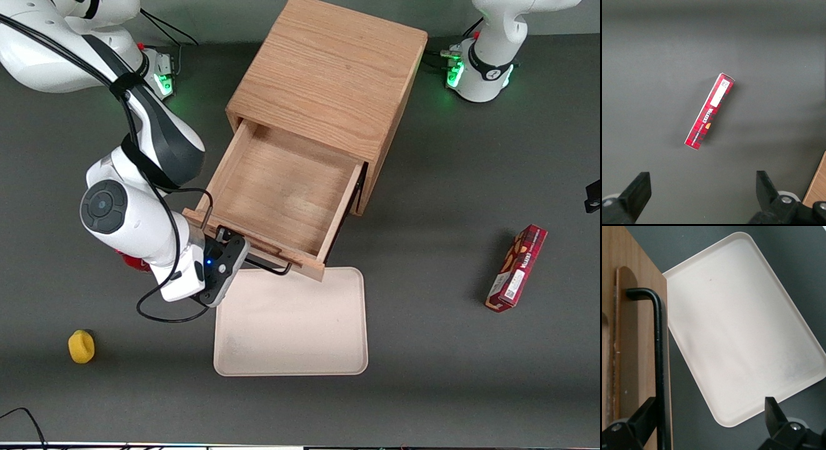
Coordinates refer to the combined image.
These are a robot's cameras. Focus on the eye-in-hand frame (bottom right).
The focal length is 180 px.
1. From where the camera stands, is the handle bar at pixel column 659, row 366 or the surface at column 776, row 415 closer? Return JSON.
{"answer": "surface at column 776, row 415"}
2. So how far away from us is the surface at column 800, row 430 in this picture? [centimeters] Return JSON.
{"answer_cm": 8.9}
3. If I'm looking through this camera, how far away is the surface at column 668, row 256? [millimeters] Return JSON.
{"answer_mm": 453}
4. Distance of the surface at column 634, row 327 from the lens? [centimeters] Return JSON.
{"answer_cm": 17.4}
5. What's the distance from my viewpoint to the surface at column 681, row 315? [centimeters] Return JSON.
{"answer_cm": 42.8}
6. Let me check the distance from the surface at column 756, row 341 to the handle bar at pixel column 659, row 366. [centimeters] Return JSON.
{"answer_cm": 29.0}
